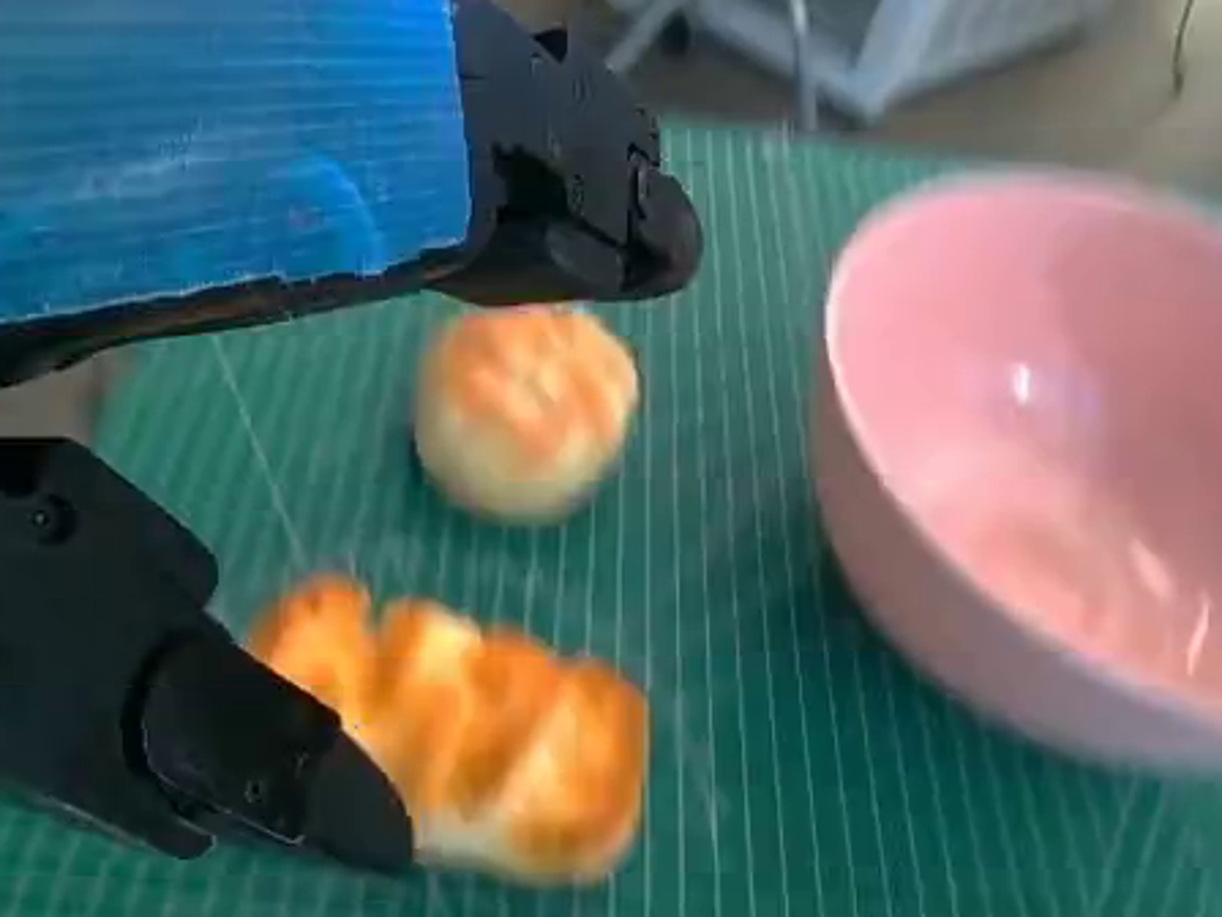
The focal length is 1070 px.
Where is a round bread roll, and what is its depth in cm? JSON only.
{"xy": [522, 405], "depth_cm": 33.2}
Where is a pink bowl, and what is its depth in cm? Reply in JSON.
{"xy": [1100, 481], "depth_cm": 37.5}
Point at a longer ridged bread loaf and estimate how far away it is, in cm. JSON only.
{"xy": [465, 724], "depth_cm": 26.7}
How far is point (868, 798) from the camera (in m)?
0.31
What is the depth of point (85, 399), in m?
0.37
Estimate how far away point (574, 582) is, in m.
0.35
